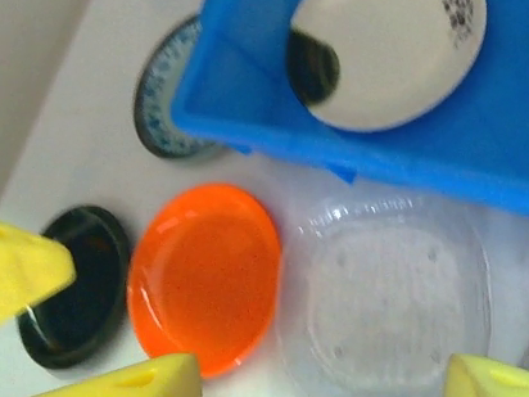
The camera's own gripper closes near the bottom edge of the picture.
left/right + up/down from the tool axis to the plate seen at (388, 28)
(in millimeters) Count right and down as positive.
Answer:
[49, -17]
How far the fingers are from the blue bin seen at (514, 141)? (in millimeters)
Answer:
268
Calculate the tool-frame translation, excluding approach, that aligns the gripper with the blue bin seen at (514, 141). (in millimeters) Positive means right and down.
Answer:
[123, 39]
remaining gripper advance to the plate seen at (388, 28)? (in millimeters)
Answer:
322
